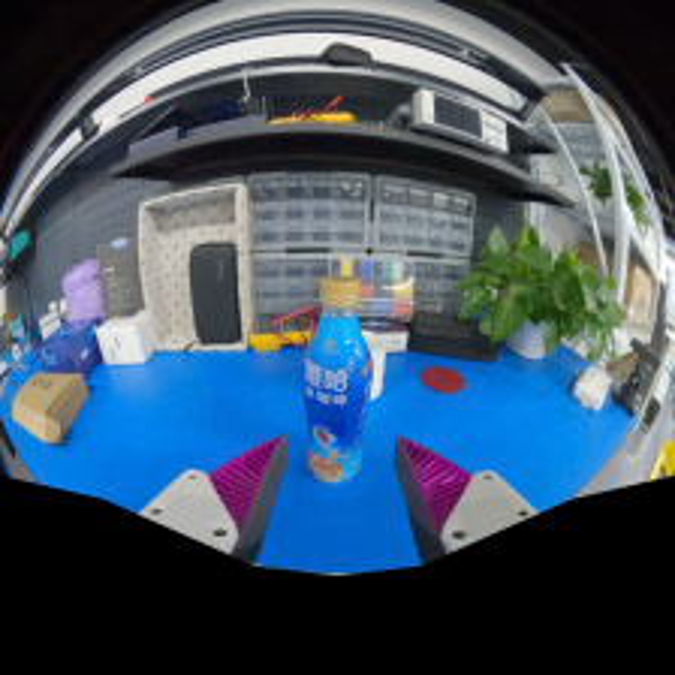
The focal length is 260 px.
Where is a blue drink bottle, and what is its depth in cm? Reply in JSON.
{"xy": [339, 363], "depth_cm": 19.3}
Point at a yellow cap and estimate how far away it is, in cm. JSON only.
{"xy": [335, 290], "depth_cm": 18.7}
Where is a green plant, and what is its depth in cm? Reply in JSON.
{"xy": [522, 293], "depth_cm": 40.8}
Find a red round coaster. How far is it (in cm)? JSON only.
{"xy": [444, 381], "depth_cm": 45.7}
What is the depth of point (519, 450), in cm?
29.1
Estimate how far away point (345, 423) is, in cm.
21.7
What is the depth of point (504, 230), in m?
0.775
